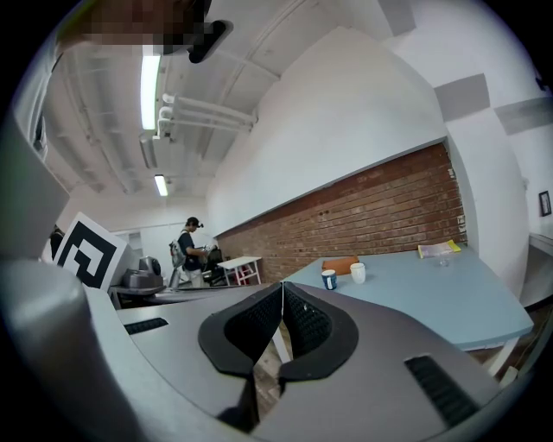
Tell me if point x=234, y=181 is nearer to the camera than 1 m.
No
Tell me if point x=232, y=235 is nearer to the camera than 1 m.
No
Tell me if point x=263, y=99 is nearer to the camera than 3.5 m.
Yes
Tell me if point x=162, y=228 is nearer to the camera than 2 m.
No
